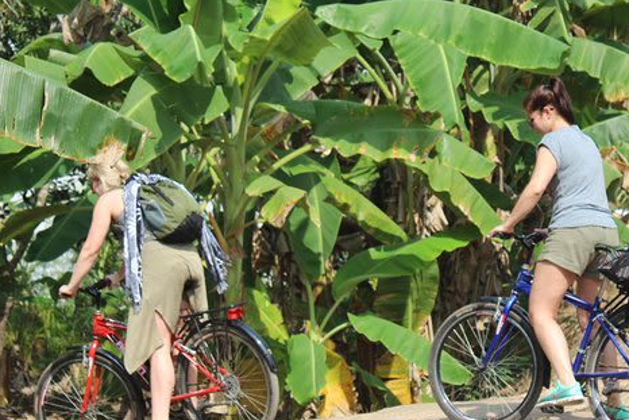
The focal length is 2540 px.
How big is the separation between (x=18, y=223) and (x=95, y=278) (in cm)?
780

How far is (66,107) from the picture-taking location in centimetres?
1577

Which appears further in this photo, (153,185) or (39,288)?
(39,288)

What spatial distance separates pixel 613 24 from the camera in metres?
24.5

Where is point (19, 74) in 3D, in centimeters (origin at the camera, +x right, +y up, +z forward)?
(-179, 82, 1545)

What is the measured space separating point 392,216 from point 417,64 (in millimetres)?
4017

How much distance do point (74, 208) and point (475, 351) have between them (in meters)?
5.84

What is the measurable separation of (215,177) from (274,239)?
2872 mm

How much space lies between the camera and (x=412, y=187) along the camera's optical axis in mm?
22235

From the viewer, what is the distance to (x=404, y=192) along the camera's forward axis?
22815mm

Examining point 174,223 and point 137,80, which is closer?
point 174,223

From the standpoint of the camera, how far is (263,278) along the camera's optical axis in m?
24.0

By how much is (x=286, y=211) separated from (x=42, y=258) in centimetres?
308

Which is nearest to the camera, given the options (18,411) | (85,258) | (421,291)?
(85,258)

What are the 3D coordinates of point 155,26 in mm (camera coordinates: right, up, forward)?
(-1224, 1417, 19650)

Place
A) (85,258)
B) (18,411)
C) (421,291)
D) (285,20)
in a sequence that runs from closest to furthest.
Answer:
(85,258) → (285,20) → (421,291) → (18,411)

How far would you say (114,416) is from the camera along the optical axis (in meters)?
15.8

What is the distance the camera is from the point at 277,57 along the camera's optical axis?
18.1 metres

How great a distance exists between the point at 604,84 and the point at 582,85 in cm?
178

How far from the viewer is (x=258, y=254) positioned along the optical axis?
2290 cm

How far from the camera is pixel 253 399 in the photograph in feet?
50.8

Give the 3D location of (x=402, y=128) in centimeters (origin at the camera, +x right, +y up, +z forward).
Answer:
(68, 62, 1947)
